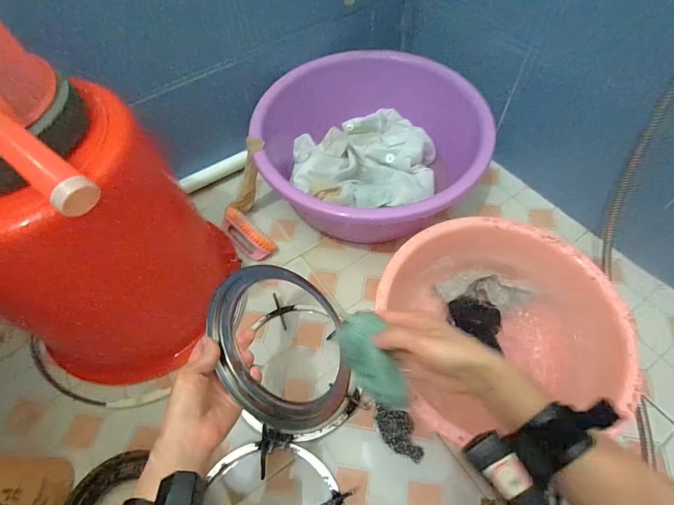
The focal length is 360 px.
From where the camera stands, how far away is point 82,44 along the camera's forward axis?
0.62m

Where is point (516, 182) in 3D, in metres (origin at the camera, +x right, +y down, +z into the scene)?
(0.397, -0.155, 0.800)

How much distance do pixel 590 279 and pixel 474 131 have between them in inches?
13.65

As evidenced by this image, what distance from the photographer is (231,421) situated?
367 mm

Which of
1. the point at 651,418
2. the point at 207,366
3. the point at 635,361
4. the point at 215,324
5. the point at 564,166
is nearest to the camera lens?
the point at 207,366

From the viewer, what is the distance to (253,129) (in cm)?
68.7

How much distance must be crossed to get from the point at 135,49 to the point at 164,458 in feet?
2.32

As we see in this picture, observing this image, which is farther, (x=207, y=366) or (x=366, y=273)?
(x=366, y=273)

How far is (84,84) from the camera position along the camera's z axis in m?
0.44

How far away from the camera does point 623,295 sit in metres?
0.67

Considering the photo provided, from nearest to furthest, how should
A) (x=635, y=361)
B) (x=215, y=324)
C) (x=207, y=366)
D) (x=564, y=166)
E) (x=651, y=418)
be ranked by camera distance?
(x=207, y=366) → (x=215, y=324) → (x=635, y=361) → (x=651, y=418) → (x=564, y=166)

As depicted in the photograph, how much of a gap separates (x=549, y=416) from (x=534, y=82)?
2.083 ft

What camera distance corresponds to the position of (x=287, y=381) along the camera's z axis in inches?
23.90

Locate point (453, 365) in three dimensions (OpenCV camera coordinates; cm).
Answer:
(10.1, 9.8, 31.3)

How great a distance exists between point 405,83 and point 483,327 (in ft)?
1.84

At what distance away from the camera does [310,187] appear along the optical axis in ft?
2.33

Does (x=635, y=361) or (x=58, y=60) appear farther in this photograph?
(x=58, y=60)

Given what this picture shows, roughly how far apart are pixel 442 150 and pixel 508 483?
0.68 meters

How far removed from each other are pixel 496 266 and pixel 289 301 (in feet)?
1.25

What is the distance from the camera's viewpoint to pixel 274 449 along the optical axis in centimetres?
54.7

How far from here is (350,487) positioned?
0.52 m

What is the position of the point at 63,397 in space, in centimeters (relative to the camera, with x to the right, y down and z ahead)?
(-44.8, 23.8, 59.3)

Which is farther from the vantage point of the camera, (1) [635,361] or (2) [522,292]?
(2) [522,292]
